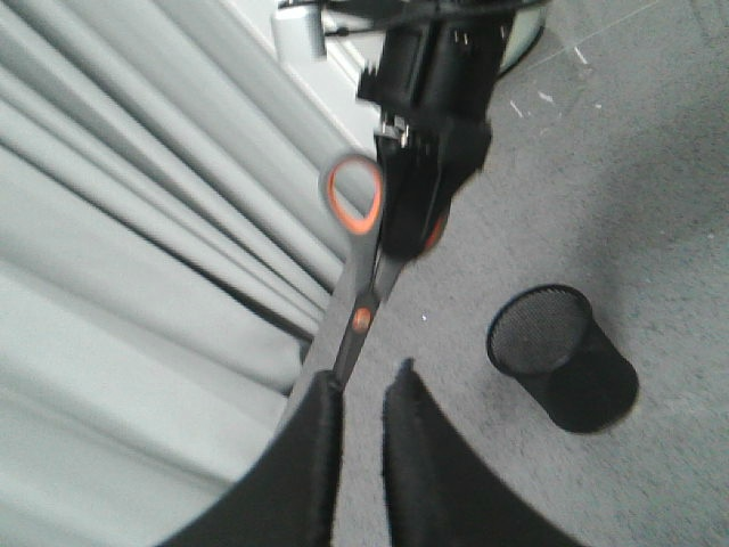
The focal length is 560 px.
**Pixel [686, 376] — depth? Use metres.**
It's about 0.438 metres away.

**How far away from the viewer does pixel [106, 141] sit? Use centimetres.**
Estimated at 69.0 centimetres.

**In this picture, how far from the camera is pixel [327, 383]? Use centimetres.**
Approximately 10.5 centimetres.

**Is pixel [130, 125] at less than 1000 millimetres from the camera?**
yes

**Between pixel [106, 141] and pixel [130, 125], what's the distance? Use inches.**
Around 1.3 inches, point to point.

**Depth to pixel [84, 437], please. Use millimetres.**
Its depth is about 601 millimetres.

